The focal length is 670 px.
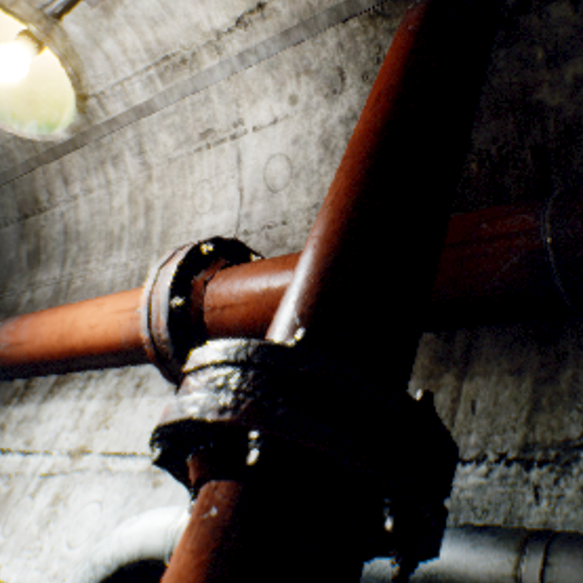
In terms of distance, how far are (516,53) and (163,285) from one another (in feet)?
3.27

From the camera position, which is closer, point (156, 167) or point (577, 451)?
point (577, 451)

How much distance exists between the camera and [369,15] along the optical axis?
167 cm

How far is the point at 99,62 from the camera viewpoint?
233cm

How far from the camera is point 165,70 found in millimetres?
2180

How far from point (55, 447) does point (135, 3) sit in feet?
4.50

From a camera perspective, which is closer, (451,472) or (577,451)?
(451,472)

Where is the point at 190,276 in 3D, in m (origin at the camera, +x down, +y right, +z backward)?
(-0.05, -0.24, -1.70)

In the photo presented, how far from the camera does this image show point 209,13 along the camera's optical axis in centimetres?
196

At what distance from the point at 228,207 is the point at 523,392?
1.17m

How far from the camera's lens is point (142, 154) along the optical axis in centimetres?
239

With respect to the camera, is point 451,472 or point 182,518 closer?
point 451,472

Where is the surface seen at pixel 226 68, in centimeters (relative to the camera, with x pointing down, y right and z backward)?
(-70, -20, -201)

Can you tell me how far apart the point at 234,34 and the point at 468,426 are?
52.5 inches

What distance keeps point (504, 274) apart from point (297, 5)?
106 centimetres

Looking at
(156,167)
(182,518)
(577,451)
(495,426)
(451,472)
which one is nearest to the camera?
(451,472)

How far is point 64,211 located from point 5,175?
0.43m

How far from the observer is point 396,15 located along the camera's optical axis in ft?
5.32

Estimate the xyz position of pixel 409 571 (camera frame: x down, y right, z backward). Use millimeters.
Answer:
(342, 153, -925)

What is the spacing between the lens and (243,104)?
2.03 metres

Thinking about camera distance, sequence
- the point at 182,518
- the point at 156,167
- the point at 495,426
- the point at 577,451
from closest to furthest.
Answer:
1. the point at 577,451
2. the point at 495,426
3. the point at 182,518
4. the point at 156,167

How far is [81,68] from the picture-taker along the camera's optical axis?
67.2 inches

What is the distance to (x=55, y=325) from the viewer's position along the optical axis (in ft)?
7.07
